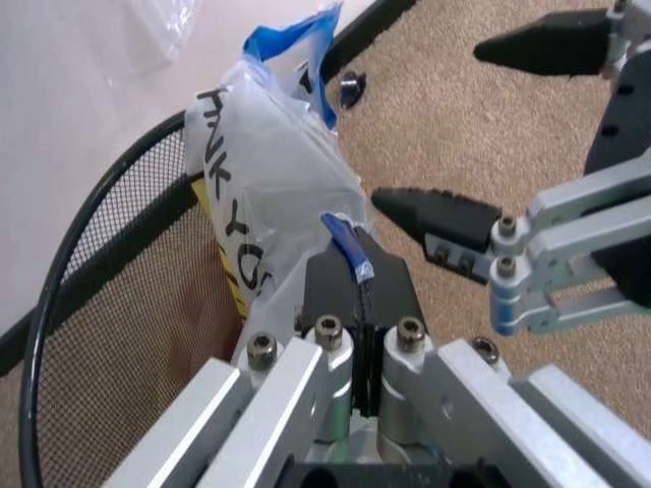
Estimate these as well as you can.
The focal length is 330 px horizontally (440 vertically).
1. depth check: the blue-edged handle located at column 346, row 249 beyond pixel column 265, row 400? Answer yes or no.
Yes.
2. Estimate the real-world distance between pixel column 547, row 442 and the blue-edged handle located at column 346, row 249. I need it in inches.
Approximately 2.9 inches.
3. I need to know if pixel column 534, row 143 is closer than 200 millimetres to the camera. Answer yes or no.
No.
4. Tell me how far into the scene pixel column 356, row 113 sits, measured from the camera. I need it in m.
Close to 0.533 metres.
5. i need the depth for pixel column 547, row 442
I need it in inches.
I'd say 2.2 inches.
